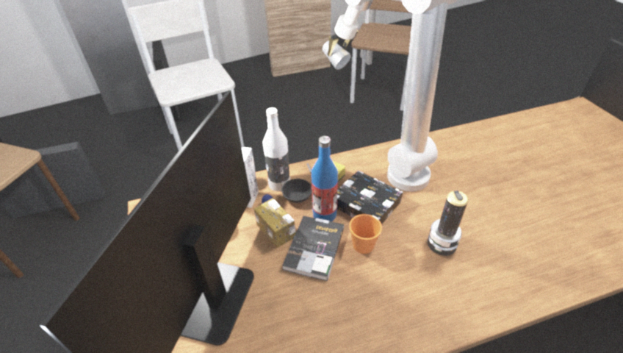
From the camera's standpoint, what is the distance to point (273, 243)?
1.153 metres

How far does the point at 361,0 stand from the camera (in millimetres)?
1158

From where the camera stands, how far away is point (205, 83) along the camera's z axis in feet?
7.523

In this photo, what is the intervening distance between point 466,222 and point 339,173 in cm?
43.3

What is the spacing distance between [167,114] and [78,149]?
487 millimetres

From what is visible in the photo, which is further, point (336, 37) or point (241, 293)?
point (336, 37)

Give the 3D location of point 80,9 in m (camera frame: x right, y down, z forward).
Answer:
(-1.436, -1.039, 2.403)

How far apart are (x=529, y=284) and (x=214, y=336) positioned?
32.87 inches

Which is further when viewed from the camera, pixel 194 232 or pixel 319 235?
pixel 319 235

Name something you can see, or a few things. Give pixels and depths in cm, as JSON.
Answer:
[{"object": "book", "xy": [314, 248], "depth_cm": 112.0}, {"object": "box", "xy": [275, 223], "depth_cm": 111.9}, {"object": "bottle", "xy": [325, 183], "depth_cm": 109.6}, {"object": "monitor", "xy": [167, 257], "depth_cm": 77.0}]

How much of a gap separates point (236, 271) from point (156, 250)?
383mm

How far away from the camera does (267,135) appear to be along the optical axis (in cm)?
119.1

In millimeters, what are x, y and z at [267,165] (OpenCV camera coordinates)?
(-145, -37, 1264)

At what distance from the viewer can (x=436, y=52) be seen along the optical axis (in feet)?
3.382

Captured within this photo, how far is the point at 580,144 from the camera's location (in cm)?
147.0

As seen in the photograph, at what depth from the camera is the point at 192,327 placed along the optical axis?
964 mm

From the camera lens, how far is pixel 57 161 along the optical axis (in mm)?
2018

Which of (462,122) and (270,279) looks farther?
(462,122)
